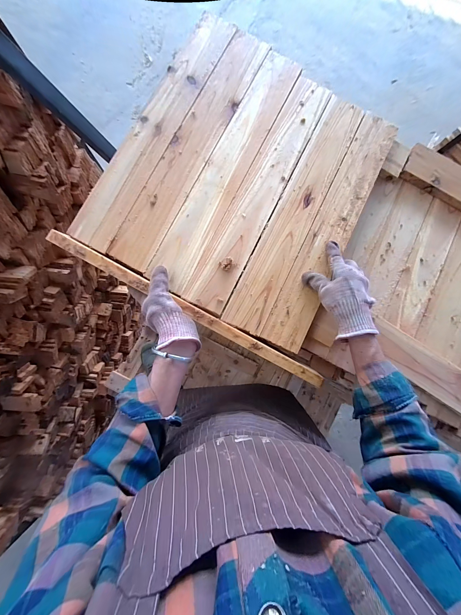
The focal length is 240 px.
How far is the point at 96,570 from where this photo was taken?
0.548 feet

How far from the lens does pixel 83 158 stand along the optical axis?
1028 millimetres

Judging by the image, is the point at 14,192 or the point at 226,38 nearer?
the point at 226,38

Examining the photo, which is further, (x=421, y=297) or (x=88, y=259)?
(x=421, y=297)

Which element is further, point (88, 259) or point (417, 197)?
point (417, 197)

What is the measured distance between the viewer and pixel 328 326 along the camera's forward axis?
0.440 metres

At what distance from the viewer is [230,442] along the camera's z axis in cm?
28.3

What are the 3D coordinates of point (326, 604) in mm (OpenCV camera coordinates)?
(58, 179, 147)

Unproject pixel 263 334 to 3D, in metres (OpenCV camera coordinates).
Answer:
(0.055, 0.046, 0.412)

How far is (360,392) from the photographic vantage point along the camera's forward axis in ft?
1.152

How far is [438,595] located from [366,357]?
0.794 ft

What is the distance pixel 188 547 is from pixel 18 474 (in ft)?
4.101

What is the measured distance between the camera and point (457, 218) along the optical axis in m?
0.515

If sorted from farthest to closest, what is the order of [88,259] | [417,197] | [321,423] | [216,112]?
[321,423]
[417,197]
[216,112]
[88,259]

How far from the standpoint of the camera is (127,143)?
42.6cm

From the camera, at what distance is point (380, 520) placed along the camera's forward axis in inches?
7.28

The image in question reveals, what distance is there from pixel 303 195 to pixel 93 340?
1.300 meters

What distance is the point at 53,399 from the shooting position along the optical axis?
111.4 centimetres

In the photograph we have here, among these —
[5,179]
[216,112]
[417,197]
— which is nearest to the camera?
[216,112]

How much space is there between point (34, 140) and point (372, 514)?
114.4cm

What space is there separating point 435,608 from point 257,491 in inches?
4.56

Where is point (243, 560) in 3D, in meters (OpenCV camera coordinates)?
(0.008, 0.156, 0.150)

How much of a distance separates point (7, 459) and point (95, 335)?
59.7cm
